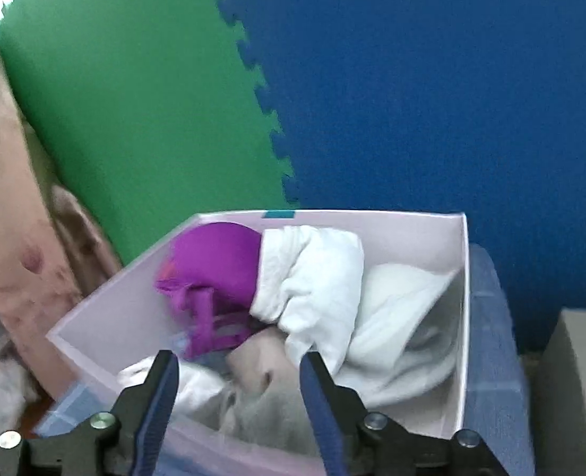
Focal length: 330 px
Q: What's the camera depth reading for the purple bra at 217,265?
A. 261mm
B. 528mm
C. 129mm
D. 64mm
A: A. 261mm
Q: In terms of distance from the camera, does the spot at pixel 348,264 exceed the spot at pixel 111,131?
A. No
B. Yes
A: A. No
Q: What depth does the camera see the spot at pixel 489,312 at?
A. 582mm
B. 292mm
A: B. 292mm
